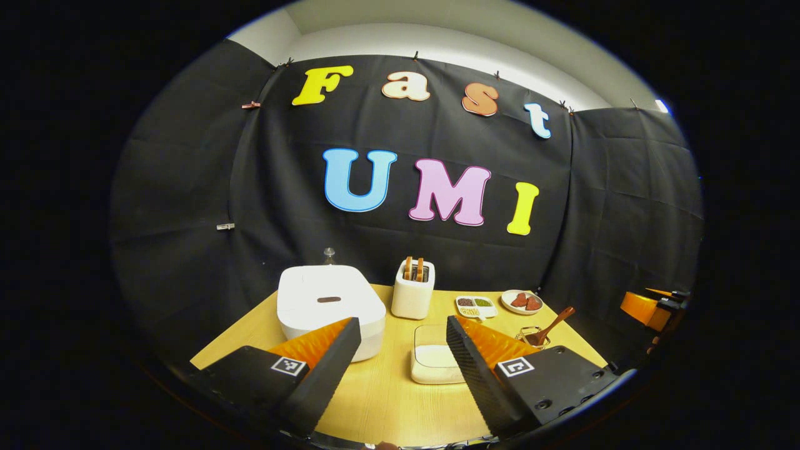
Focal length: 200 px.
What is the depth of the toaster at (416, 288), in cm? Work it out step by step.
Actual size ≈ 12.2 cm
Edge pixels: (394, 285), (433, 291)
Size in the image = √((433 - 394)² + (291 - 285)²) = 39 px
Distance = focal length × actual size / size in the image = 200 × 12.2 / 39 = 62.6 cm
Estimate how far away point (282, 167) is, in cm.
74.5
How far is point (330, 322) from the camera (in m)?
0.307
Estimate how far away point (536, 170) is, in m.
0.836
